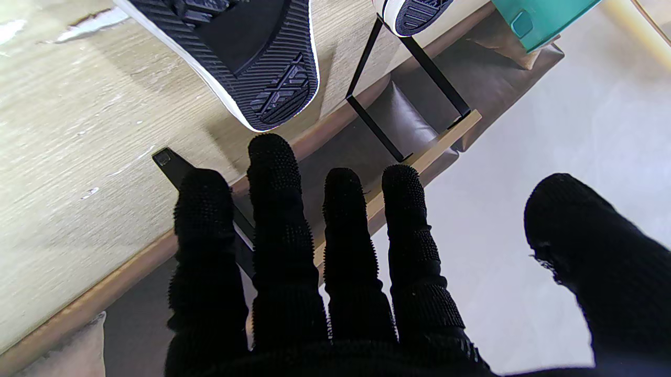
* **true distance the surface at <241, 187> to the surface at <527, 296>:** 55.5 cm.
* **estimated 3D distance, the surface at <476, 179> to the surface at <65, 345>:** 72.2 cm.
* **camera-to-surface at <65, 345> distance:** 40.2 cm.
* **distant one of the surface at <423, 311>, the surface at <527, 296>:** The surface at <527, 296>.
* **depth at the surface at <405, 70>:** 57.7 cm.
